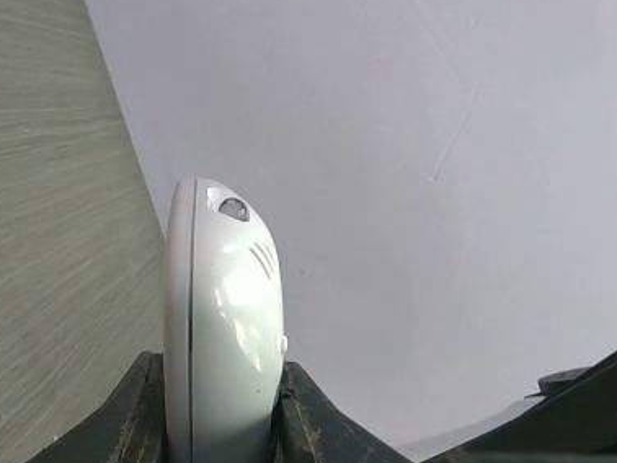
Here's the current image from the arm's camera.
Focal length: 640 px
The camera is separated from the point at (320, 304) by 75.3cm.
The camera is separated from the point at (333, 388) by 77.2cm.
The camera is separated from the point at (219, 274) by 9.3cm.
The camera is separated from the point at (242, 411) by 9.8cm.
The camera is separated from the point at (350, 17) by 69.7cm.
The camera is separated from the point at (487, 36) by 70.0cm.
